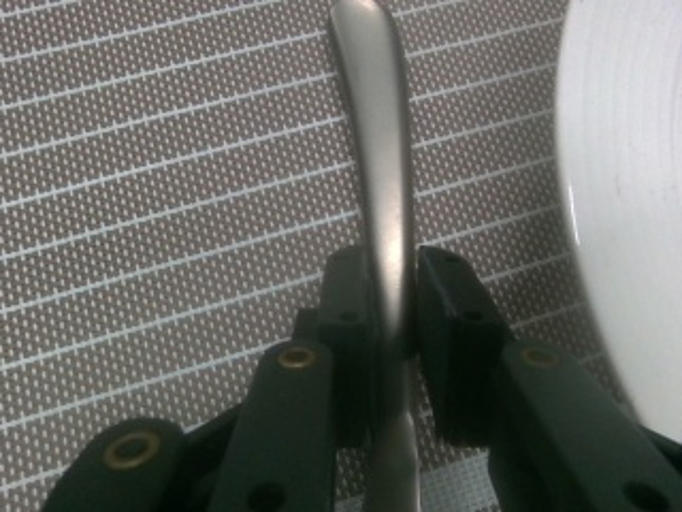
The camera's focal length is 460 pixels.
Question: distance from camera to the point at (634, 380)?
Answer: 7.7 cm from the camera.

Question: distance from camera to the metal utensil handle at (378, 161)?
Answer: 10.2 cm from the camera.

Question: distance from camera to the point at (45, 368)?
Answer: 10.6 cm from the camera.

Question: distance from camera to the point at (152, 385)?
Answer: 10.6 cm from the camera.

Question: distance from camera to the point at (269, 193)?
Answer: 11.5 cm from the camera.

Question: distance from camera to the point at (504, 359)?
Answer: 6.9 cm from the camera.

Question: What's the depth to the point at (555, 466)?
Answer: I'd say 5.2 cm.

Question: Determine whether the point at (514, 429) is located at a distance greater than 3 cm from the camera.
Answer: Yep.

